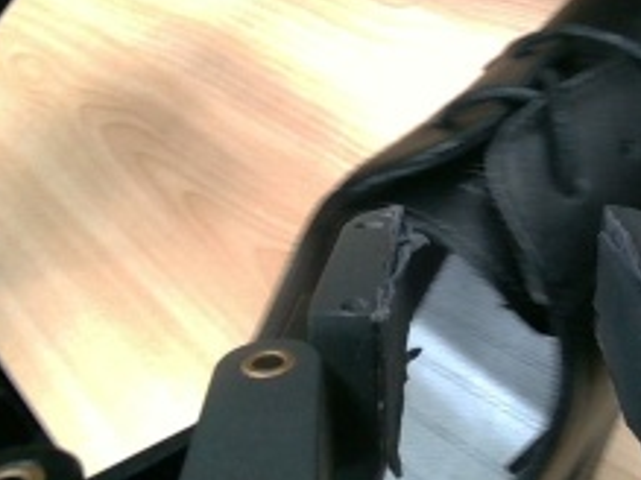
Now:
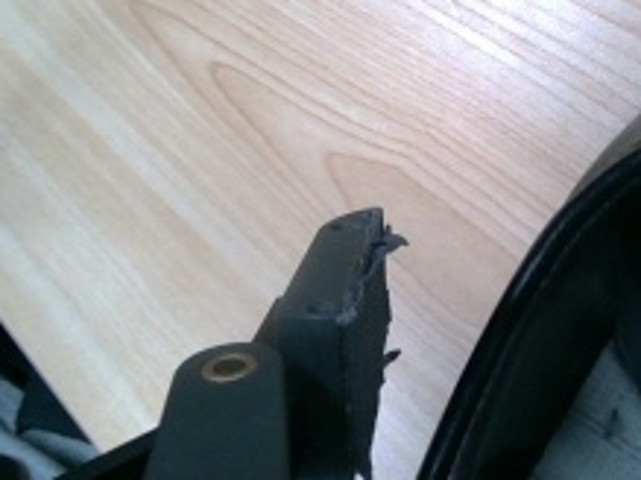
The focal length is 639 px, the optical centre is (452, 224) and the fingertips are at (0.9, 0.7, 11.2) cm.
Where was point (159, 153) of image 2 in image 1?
[145, 256]
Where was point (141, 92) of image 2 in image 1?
[137, 214]
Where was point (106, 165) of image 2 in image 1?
[107, 266]
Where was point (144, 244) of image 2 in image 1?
[129, 321]
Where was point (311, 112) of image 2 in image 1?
[249, 222]
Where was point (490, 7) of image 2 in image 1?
[363, 149]
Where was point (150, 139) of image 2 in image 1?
[139, 246]
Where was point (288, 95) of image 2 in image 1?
[234, 211]
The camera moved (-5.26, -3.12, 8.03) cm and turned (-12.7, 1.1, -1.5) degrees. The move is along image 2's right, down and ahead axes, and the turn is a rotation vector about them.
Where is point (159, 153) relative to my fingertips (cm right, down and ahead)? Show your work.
Match in image 1: (145, 256)
Lens distortion: small
Without the rotation = (145, 256) rotated by (12.7, -1.1, 1.5) degrees = (126, 104)
Shift in y = 104 - 153 = -49 px
Pixels from centre = 104 - 224 = -120 px
Depth = (focal length * move down - pixels from centre * move ahead) / shift = (639 * (-3.12) - (-120) * 8.03) / (-49) = (-1993.68 - (-963.6)) / (-49) = -1030.08 / (-49) = 21.0 cm
Right of the camera = (x - centre x) * depth / focal length = (159 - 452) * 21.0 / 639 = -9.6 cm
Down from the camera = (y - centre y) * depth / focal length = (153 - 224) * 21.0 / 639 = -2.3 cm
Offset = (right, down, depth) - fingertips = (-9.6, -2.3, 21.0) - (0.9, 0.7, 11.2) = (-10.5, -3.0, 9.8) cm
If I closed now, would that point be between the fingertips? no
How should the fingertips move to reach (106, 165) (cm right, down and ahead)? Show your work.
Match in image 1: (107, 266)
Lens distortion: small
Without the rotation = (107, 266) rotated by (12.7, -1.1, 1.5) degrees = (88, 114)
Shift in y = 114 - 165 = -51 px
Pixels from centre = 114 - 224 = -110 px
Depth = (focal length * move down - pixels from centre * move ahead) / shift = (639 * (-3.12) - (-110) * 8.03) / (-51) = (-1993.68 - (-883.3)) / (-51) = -1110.38 / (-51) = 21.8 cm
Right of the camera = (x - centre x) * depth / focal length = (106 - 452) * 21.8 / 639 = -11.8 cm
Down from the camera = (y - centre y) * depth / focal length = (165 - 224) * 21.8 / 639 = -2.0 cm
Offset = (right, down, depth) - fingertips = (-11.8, -2.0, 21.8) - (0.9, 0.7, 11.2) = (-12.7, -2.7, 10.6) cm
If I closed now, would that point be between the fingertips? no
